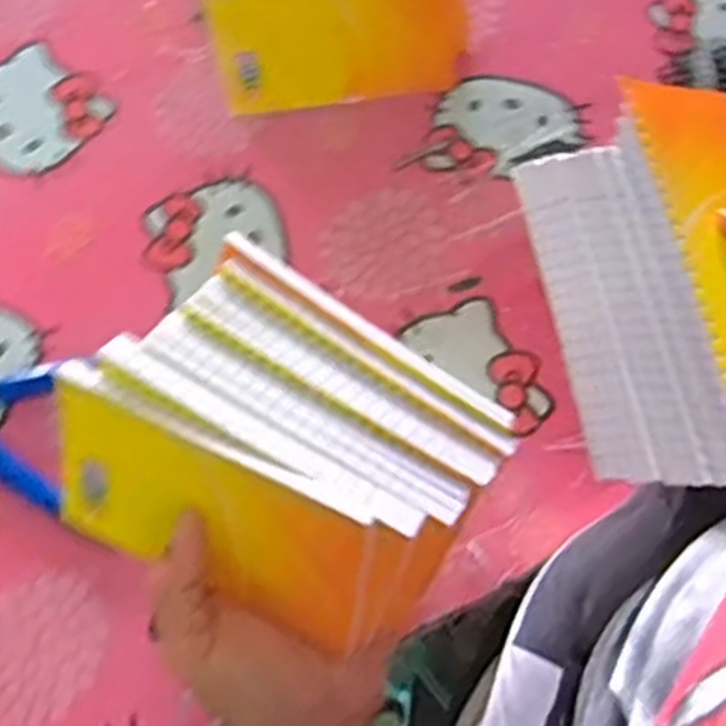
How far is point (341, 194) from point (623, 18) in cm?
20.6

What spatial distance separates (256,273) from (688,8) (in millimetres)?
339

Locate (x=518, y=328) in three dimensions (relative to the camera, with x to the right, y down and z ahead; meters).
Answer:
(0.084, -0.020, 0.493)

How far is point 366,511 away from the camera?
0.329 metres

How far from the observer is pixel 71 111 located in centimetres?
53.2

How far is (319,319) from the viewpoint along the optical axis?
1.171ft

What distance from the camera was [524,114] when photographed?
514mm

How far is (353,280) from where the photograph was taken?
506 mm

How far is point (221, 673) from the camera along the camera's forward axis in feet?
1.200

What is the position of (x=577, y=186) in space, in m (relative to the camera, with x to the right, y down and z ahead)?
(0.086, -0.071, 0.357)

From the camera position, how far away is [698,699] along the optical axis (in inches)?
10.30

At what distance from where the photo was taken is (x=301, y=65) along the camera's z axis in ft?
1.635

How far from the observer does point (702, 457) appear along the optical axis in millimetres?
335

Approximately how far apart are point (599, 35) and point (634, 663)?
36.1cm

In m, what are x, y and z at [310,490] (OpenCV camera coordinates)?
(-0.016, 0.040, 0.331)
